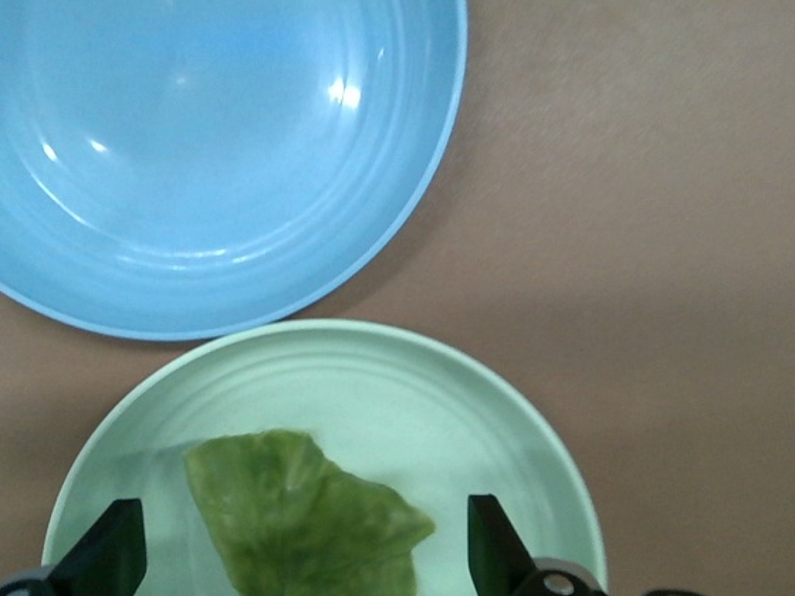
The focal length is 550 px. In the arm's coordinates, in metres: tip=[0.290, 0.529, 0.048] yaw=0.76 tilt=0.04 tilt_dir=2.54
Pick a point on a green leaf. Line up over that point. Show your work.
Green leaf: at (314, 539)
Spot straight below the gripper: (314, 457)
Error right in the image: about -0.001 m
Error up in the image: about -0.028 m
Image right, in the arm's axes = (cos(yaw), sin(yaw)) = (cos(0.76), sin(0.76)) = (0.725, 0.689)
Image up, in the arm's axes = (-sin(yaw), cos(yaw)) = (-0.689, 0.725)
Move = error right * image right + error up * image up = -0.001 * (0.725, 0.689) + (-0.028) * (-0.689, 0.725) = (0.019, -0.021) m
New position = tip + move = (0.290, 0.529) + (0.019, -0.021) = (0.309, 0.508) m
Length of the move = sqrt(0.019^2 + (-0.021)^2) = 0.028 m
Lined up before the move (within 0.02 m)? 0.028 >= 0.02, so no
